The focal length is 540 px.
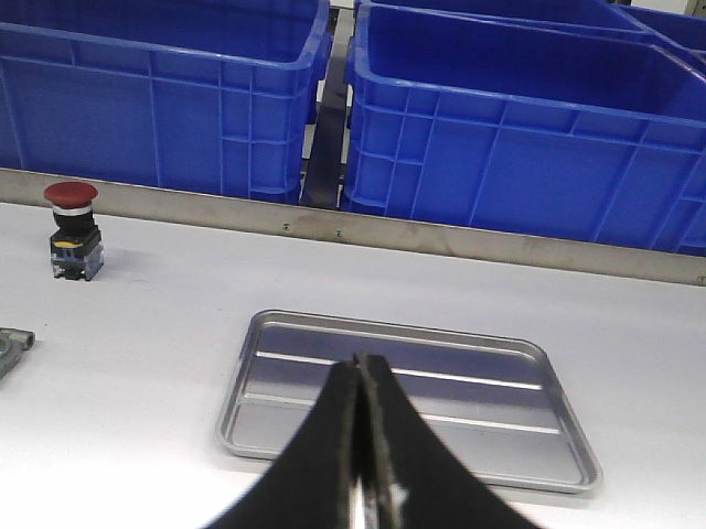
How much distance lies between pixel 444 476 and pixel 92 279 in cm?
46.0

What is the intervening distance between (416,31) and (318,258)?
414 mm

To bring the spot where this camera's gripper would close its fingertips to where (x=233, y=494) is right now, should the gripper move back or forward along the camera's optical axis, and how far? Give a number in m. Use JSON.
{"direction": "forward", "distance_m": 0.183}

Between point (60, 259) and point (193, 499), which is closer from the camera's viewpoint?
point (193, 499)

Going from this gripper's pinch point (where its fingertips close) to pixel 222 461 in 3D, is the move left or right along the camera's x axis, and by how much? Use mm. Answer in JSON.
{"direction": "left", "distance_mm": 77}

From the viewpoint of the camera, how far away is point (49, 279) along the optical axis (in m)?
0.46

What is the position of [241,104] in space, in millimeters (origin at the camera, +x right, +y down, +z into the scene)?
(-104, -141, 520)

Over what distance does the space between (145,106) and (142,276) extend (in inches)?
6.62

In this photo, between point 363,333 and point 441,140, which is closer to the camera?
point 363,333

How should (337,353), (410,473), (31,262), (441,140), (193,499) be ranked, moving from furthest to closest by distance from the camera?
(441,140) → (31,262) → (337,353) → (193,499) → (410,473)

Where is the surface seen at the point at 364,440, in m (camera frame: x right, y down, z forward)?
(0.003, 0.032, 0.092)

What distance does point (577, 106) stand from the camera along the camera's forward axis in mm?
515

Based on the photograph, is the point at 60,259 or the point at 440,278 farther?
the point at 440,278

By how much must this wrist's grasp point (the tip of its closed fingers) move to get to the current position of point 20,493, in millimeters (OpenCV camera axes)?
(-173, 93, 167)

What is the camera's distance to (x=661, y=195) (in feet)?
1.85

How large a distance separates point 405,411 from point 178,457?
26.7cm

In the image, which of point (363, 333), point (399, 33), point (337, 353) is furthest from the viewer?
point (399, 33)

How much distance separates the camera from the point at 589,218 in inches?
23.01

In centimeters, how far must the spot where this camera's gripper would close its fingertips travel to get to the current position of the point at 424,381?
29.5

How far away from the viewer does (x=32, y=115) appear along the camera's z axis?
536 mm

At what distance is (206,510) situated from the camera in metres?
0.29

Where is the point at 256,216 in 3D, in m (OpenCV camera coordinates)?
(-0.100, -0.038, 0.582)

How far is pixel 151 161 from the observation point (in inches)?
22.12

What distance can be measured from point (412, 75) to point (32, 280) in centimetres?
58.2

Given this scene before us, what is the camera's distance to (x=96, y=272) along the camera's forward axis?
47.7 cm

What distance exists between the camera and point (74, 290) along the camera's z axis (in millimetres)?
450

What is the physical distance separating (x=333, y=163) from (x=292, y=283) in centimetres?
22.3
